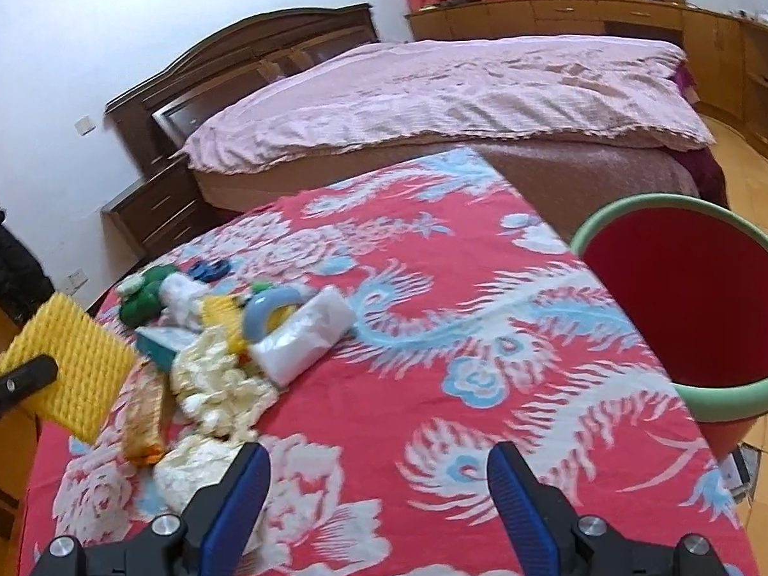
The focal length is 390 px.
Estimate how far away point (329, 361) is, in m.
0.256
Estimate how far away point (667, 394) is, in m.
0.162
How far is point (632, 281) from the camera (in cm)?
35.5
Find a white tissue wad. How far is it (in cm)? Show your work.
Pixel: (302, 340)
Edge pixels: (263, 370), (347, 303)
Apparent size = √((347 - 263)² + (370 - 303)²) = 107 px
True size ≈ 7.0 cm
Distance from the camera = focal length × true size / apparent size = 390 × 7.0 / 107 = 25.5 cm
